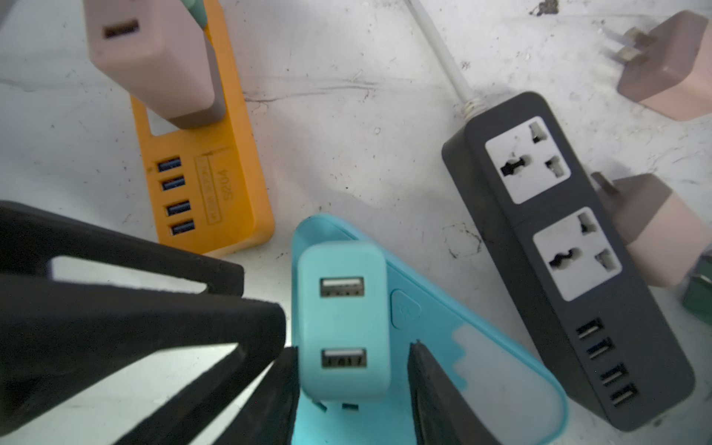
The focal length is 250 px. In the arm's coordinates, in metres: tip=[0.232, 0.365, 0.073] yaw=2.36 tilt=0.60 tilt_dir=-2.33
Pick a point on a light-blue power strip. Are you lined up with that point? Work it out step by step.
Light-blue power strip: pixel (481, 366)
Going straight down, the gripper lands at: (348, 358)
Error right in the picture ~ 0.056 m
Error up in the picture ~ -0.008 m
Picture right, in the arm's axes = (cos(yaw), sin(yaw)) = (cos(2.36), sin(2.36)) = (-0.710, 0.704)
Picture up, in the arm's axes = (-sin(yaw), cos(yaw)) = (-0.704, -0.710)
Move = error right * picture right + error up * picture up = 0.056 * (-0.710, 0.704) + (-0.008) * (-0.704, -0.710) = (-0.034, 0.045) m
Goal = tip + move = (0.232, 0.365) + (-0.034, 0.045) = (0.198, 0.410) m
Distance to move = sqrt((-0.034)**2 + 0.045**2) = 0.056 m
Lined up (within 0.02 m)? 0.056 >= 0.02, so no
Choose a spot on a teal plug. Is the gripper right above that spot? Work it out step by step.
Teal plug: pixel (343, 323)
Going straight down, the gripper lands at: (348, 358)
Error right in the picture ~ -0.001 m
Error up in the picture ~ 0.019 m
Picture right, in the arm's axes = (cos(yaw), sin(yaw)) = (cos(2.36), sin(2.36)) = (-0.710, 0.704)
Picture up, in the arm's axes = (-sin(yaw), cos(yaw)) = (-0.704, -0.710)
Move = error right * picture right + error up * picture up = -0.001 * (-0.710, 0.704) + 0.019 * (-0.704, -0.710) = (-0.013, -0.014) m
Goal = tip + move = (0.232, 0.365) + (-0.013, -0.014) = (0.219, 0.351) m
Distance to move = sqrt((-0.013)**2 + (-0.014)**2) = 0.019 m
Lined up (within 0.02 m)? 0.019 < 0.02, so yes
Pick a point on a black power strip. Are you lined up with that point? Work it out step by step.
Black power strip: pixel (540, 250)
Going straight down, the gripper lands at: (348, 358)
Error right in the picture ~ 0.094 m
Error up in the picture ~ 0.037 m
Picture right, in the arm's axes = (cos(yaw), sin(yaw)) = (cos(2.36), sin(2.36)) = (-0.710, 0.704)
Picture up, in the arm's axes = (-sin(yaw), cos(yaw)) = (-0.704, -0.710)
Move = error right * picture right + error up * picture up = 0.094 * (-0.710, 0.704) + 0.037 * (-0.704, -0.710) = (-0.093, 0.040) m
Goal = tip + move = (0.232, 0.365) + (-0.093, 0.040) = (0.139, 0.405) m
Distance to move = sqrt((-0.093)**2 + 0.040**2) = 0.101 m
Lined up (within 0.02 m)? 0.101 >= 0.02, so no
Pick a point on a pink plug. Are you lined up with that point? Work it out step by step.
Pink plug: pixel (154, 58)
Going straight down, the gripper lands at: (348, 358)
Error right in the picture ~ -0.065 m
Error up in the picture ~ 0.099 m
Picture right, in the arm's axes = (cos(yaw), sin(yaw)) = (cos(2.36), sin(2.36)) = (-0.710, 0.704)
Picture up, in the arm's axes = (-sin(yaw), cos(yaw)) = (-0.704, -0.710)
Move = error right * picture right + error up * picture up = -0.065 * (-0.710, 0.704) + 0.099 * (-0.704, -0.710) = (-0.024, -0.116) m
Goal = tip + move = (0.232, 0.365) + (-0.024, -0.116) = (0.208, 0.249) m
Distance to move = sqrt((-0.024)**2 + (-0.116)**2) = 0.118 m
Lined up (within 0.02 m)? 0.118 >= 0.02, so no
